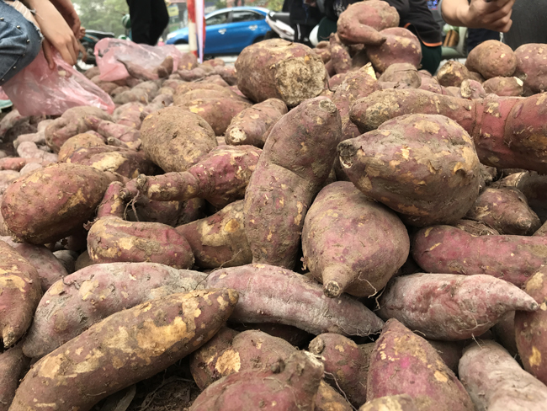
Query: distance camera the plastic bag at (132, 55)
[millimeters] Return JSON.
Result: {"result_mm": 2008}
